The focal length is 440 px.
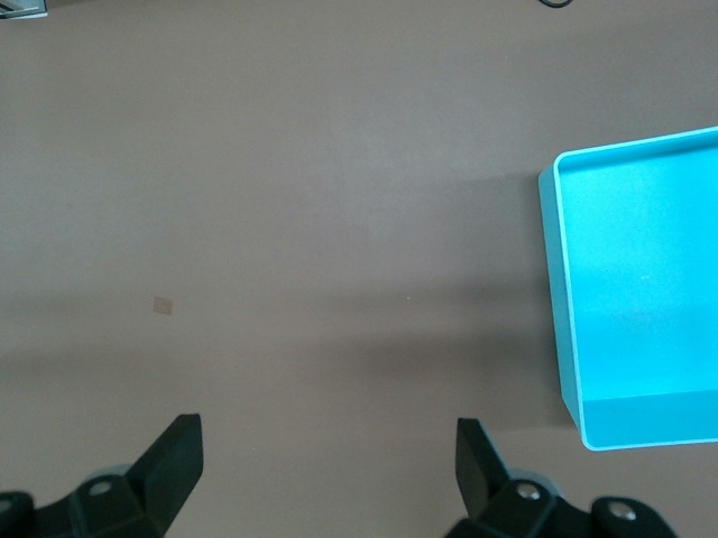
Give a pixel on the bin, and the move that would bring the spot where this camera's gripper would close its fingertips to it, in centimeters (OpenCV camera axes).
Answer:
[560,281], offset (22.8, -4.8, 30.9)

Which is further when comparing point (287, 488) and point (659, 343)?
point (287, 488)

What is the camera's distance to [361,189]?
0.562 metres

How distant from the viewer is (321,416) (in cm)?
61.1

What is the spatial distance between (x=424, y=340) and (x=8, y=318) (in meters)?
0.636

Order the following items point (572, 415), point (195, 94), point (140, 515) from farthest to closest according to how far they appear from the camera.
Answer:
point (195, 94) > point (572, 415) > point (140, 515)

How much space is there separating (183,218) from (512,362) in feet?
1.593

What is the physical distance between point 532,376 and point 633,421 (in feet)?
0.390

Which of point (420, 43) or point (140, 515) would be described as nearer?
point (140, 515)

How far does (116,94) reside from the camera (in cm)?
59.3

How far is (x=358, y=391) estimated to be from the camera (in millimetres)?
599

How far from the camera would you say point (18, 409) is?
0.683m

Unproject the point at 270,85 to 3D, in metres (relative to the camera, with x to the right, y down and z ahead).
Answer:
(-0.118, -0.241, 0.562)

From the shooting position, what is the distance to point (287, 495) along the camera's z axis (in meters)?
0.635

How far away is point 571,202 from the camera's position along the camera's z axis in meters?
0.528

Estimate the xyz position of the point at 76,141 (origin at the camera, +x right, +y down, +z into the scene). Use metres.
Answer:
(-0.404, -0.183, 0.610)

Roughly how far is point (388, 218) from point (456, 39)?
0.230 m

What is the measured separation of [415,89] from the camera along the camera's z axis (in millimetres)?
537
